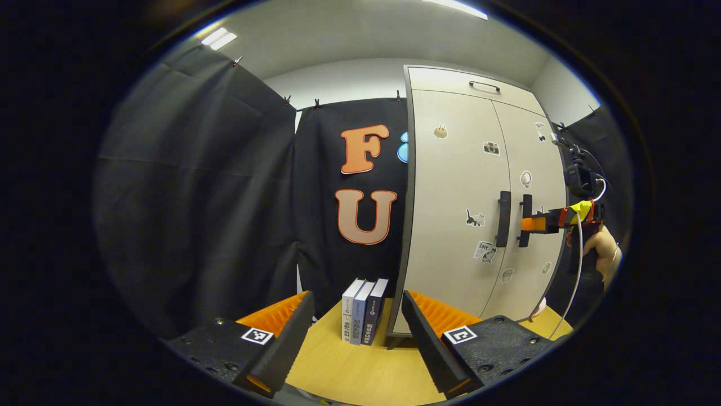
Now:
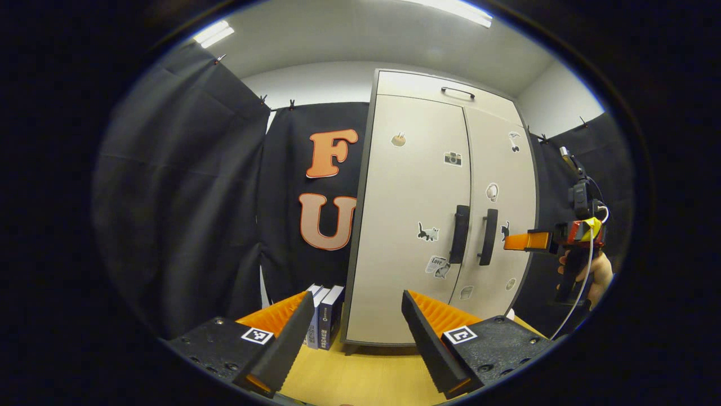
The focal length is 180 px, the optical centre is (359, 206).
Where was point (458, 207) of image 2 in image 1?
[502, 193]
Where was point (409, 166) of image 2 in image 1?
[453, 157]
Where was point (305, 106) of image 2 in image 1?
[330, 105]
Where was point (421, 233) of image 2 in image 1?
[469, 219]
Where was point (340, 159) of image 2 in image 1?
[374, 154]
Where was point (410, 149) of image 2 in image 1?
[452, 141]
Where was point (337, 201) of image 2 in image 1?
[374, 195]
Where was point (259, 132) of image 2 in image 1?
[288, 131]
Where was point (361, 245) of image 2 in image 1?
[413, 235]
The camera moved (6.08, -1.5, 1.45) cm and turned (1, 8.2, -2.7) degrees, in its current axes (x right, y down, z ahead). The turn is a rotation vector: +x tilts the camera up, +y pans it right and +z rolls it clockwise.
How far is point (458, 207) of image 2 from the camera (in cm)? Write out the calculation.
In image 1: (502, 193)
Lens distortion: too large to triangulate
Depth by eye ≈ 34.6 cm
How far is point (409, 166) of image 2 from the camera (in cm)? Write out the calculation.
In image 1: (453, 157)
Lens distortion: too large to triangulate
Depth by eye ≈ 39.8 cm
